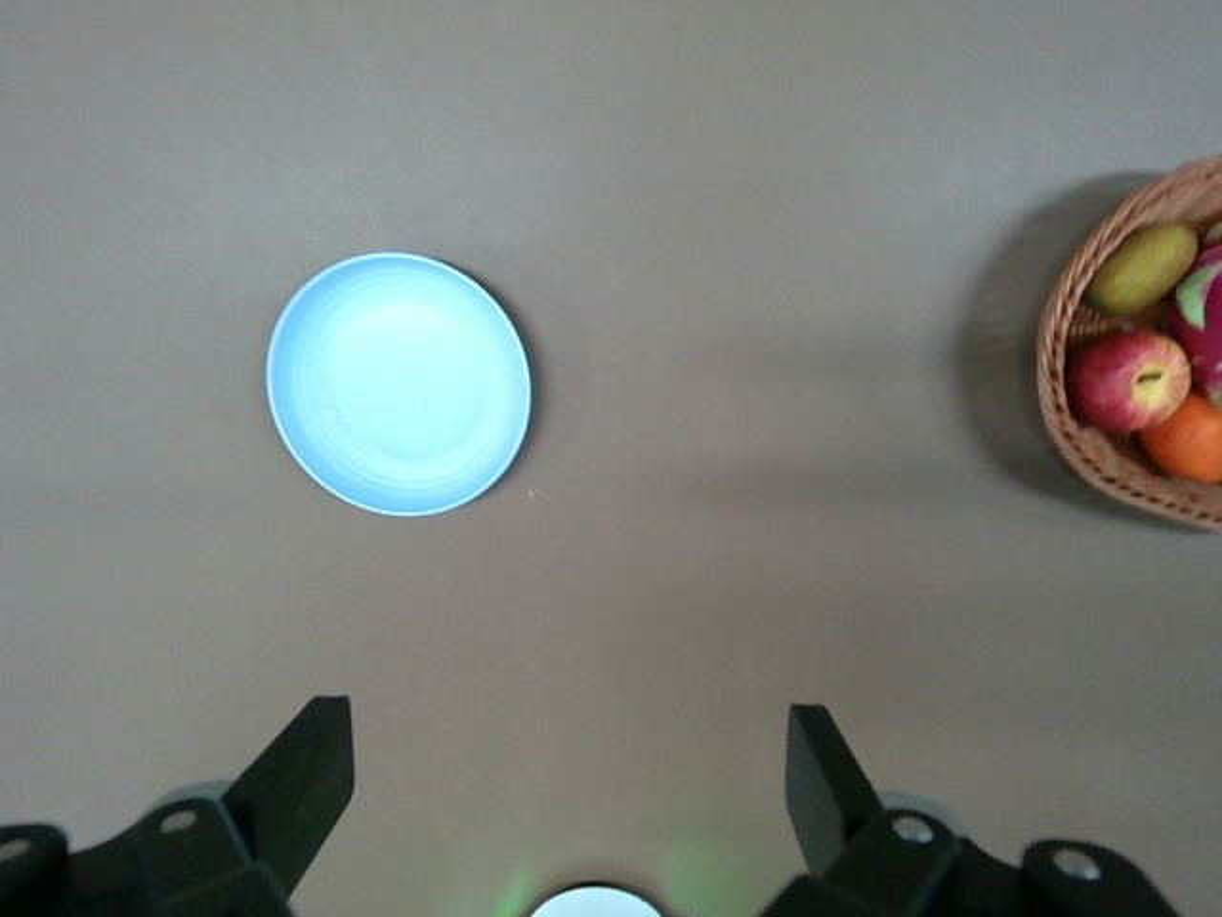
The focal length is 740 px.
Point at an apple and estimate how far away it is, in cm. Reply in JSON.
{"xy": [1131, 377], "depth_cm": 49.7}
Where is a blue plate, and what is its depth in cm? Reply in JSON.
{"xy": [396, 362], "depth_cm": 57.1}
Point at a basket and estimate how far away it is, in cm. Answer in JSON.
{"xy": [1110, 463], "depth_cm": 53.9}
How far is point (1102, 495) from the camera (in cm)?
59.2
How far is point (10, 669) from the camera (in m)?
0.646
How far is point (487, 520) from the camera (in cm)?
60.5
